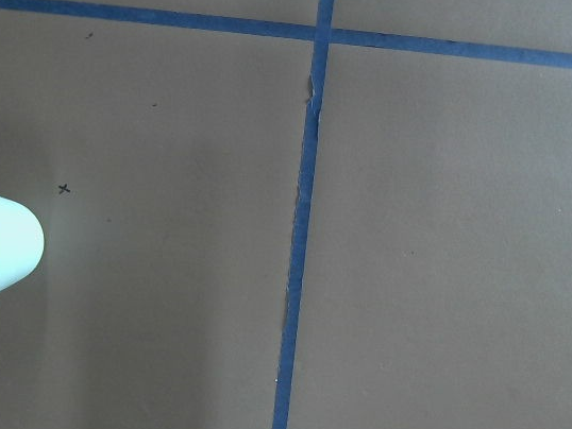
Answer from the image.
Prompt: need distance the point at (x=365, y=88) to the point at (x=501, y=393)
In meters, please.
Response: 0.230 m

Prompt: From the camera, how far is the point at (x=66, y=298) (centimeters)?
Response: 33.2 cm

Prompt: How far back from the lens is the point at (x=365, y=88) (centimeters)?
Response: 33.8 cm

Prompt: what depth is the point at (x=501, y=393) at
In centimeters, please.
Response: 34.0 cm

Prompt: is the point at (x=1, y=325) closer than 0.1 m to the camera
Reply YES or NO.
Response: NO

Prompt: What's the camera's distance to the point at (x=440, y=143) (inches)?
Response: 13.4 in

